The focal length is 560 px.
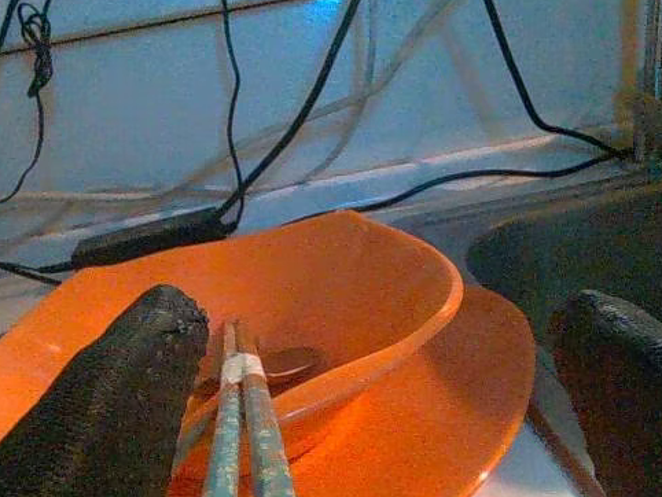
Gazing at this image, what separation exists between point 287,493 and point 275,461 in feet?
0.04

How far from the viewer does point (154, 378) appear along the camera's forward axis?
78 mm

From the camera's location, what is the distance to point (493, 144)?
0.55 metres

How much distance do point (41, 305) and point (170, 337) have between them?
212 millimetres

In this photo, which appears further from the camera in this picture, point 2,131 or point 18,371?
point 2,131

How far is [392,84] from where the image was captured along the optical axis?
51.3cm

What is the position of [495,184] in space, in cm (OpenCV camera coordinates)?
(15.9, -6.1, 54.3)

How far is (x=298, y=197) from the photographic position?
1.764 feet

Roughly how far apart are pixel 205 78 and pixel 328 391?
404 mm

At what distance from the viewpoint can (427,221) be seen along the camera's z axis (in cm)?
47.7

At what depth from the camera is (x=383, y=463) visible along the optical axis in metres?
0.19

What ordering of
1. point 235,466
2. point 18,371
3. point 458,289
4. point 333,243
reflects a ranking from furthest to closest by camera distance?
1. point 333,243
2. point 18,371
3. point 458,289
4. point 235,466

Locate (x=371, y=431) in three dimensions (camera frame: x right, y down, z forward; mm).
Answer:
(16, 72, 214)

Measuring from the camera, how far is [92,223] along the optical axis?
0.53m

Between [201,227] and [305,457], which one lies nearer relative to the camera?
[305,457]

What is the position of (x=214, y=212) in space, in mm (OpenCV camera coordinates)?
(-105, -32, 508)

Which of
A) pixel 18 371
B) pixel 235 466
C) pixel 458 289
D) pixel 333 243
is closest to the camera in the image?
pixel 235 466

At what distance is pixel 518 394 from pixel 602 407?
0.13 meters

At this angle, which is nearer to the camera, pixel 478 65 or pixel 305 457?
pixel 305 457

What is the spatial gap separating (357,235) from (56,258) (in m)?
0.35

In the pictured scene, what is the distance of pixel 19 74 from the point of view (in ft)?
1.58

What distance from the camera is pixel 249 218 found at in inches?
20.96

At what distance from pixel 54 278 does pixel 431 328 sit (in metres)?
0.43
